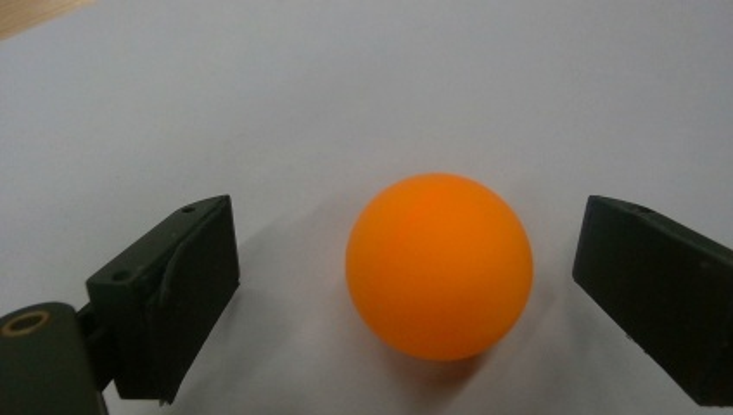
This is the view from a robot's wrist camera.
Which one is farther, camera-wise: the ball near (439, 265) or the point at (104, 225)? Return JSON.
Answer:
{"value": "point at (104, 225)"}
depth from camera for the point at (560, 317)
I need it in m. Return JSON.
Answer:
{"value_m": 0.102}
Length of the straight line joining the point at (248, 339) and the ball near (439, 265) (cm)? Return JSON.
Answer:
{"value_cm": 5.6}
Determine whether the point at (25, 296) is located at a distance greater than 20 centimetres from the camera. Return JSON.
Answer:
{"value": false}
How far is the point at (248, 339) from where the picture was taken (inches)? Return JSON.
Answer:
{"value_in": 3.8}
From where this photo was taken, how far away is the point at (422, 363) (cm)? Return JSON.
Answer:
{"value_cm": 9.5}
